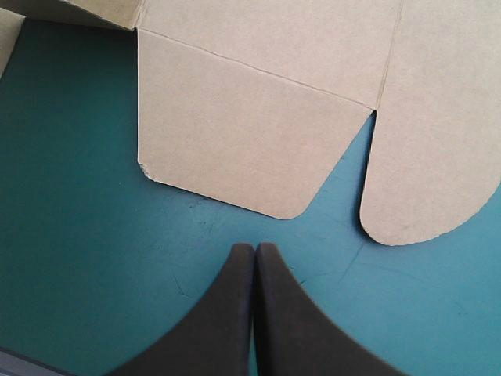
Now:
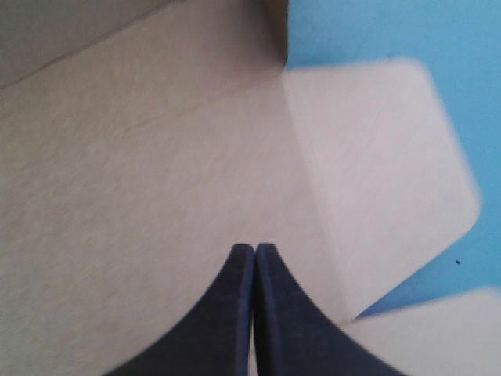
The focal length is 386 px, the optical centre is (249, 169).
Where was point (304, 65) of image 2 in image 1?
out of view
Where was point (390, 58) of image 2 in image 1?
out of view
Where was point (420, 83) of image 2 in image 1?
out of view
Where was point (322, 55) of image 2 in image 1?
out of view
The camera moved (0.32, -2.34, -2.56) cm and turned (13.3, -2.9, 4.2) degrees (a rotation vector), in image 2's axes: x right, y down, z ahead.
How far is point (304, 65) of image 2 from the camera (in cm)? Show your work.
In image 1: out of view, so can't triangulate
Depth ≈ 38.0 cm
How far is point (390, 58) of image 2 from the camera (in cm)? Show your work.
In image 1: out of view, so can't triangulate
Depth ≈ 37.8 cm
